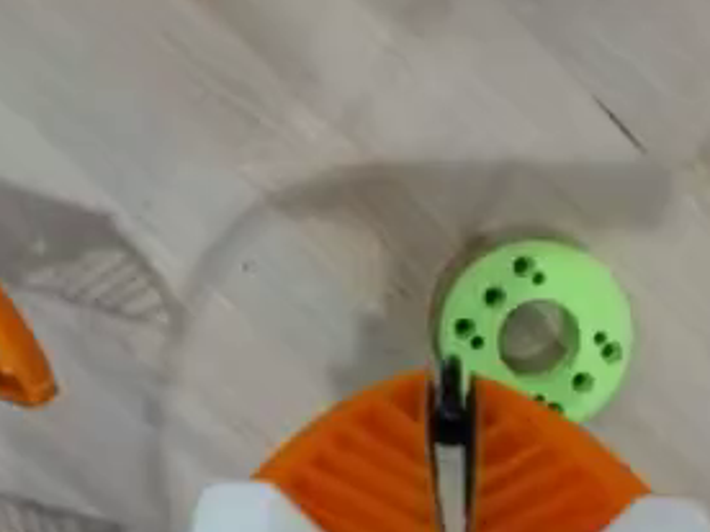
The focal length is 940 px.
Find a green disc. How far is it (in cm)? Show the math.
Position in the image: (533, 332)
Edge pixels: (456, 281), (628, 357)
Apparent size = √((628 - 456)² + (357 - 281)²) = 188 px
True size ≈ 8.7 cm
Depth = focal length · true size / apparent size = 940 · 8.7 / 188 = 43.5 cm
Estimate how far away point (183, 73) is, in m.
0.413
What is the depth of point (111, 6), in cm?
40.6
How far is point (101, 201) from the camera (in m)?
0.418
